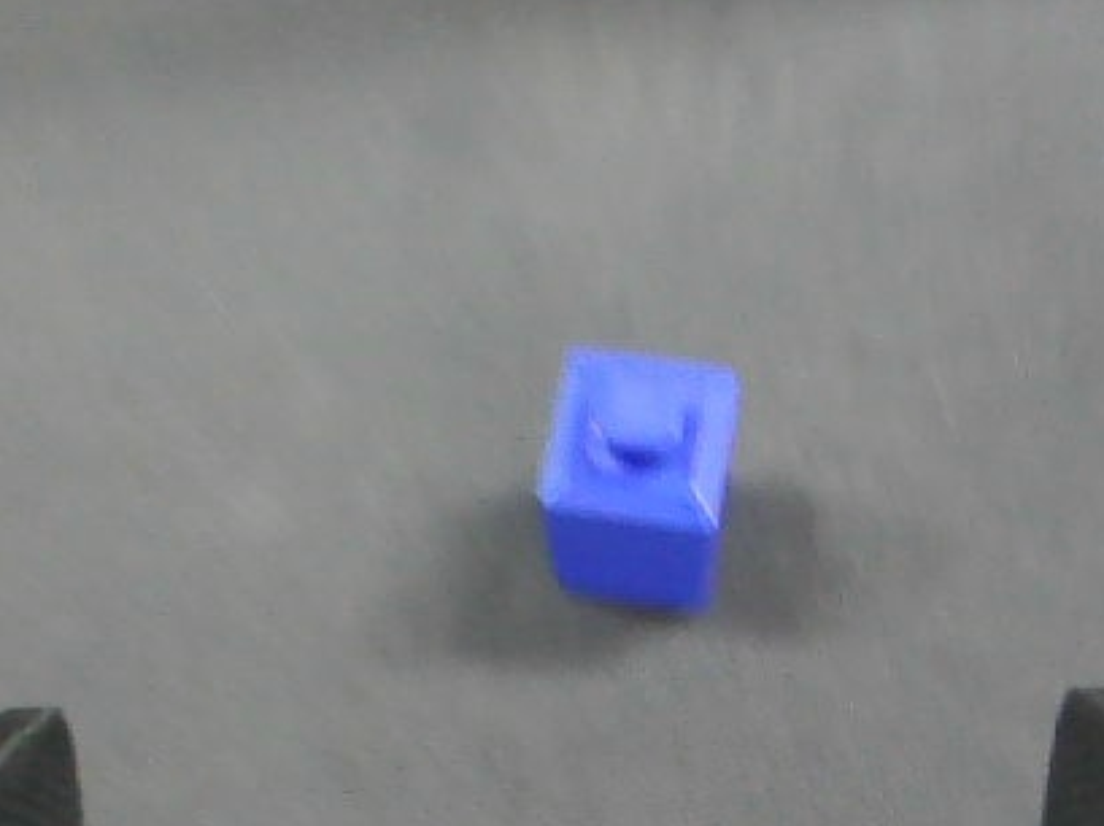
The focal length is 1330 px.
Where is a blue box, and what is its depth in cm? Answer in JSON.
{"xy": [646, 425], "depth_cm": 32.6}
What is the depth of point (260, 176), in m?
0.47
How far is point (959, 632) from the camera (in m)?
0.39
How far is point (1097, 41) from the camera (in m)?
0.47
